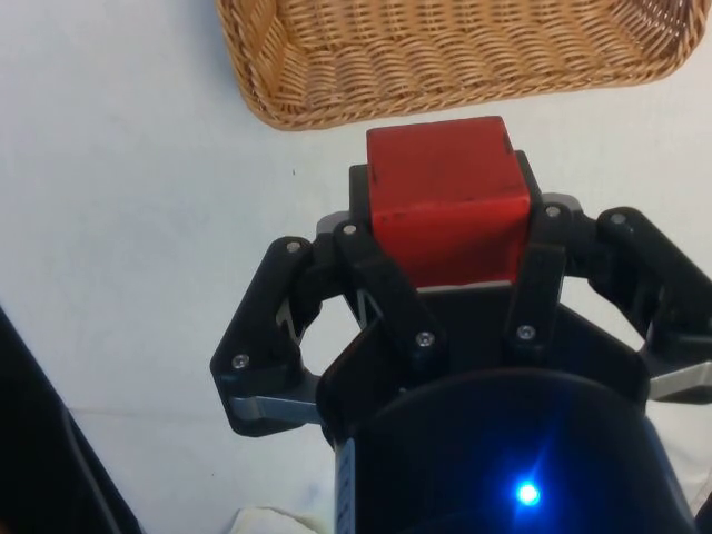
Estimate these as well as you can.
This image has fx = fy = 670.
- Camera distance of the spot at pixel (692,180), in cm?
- approximately 60.2 centimeters
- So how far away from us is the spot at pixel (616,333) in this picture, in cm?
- approximately 73.4 centimeters
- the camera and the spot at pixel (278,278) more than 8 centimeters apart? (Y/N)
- Y
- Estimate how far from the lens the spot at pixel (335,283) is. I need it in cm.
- approximately 18.7 centimeters
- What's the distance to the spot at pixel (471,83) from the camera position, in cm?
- approximately 44.8 centimeters
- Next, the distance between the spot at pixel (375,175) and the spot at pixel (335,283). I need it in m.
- approximately 0.033 meters
